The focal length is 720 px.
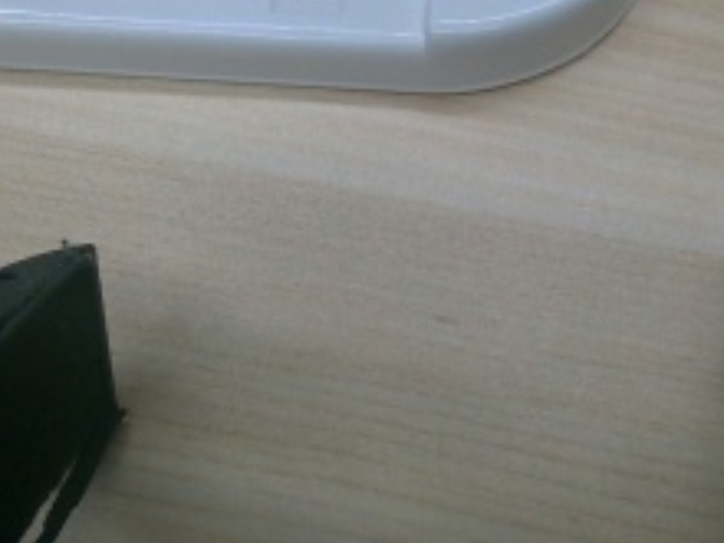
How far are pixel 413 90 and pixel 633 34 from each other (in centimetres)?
4.2

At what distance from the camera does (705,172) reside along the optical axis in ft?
0.364

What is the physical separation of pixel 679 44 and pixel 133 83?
0.095 meters

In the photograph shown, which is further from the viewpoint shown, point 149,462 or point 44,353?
point 149,462

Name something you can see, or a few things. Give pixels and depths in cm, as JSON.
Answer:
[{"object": "lid", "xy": [189, 11], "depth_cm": 11.4}]

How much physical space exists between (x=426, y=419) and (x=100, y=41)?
0.258 feet

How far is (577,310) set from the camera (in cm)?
10.3

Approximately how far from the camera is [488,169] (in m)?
0.112

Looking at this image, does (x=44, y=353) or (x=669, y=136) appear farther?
(x=669, y=136)

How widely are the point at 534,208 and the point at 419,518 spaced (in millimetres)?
48

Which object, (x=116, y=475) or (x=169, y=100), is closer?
(x=116, y=475)

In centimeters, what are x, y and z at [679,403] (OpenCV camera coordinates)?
(4.3, 1.8, 9.7)

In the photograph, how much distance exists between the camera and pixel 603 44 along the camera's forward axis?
0.121m

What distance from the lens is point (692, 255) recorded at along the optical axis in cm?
10.6

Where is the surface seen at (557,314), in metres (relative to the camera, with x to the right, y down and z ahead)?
(0.028, 0.006, 0.103)

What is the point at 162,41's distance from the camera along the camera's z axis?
11.4 cm

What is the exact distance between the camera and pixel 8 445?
0.218ft

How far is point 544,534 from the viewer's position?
91mm
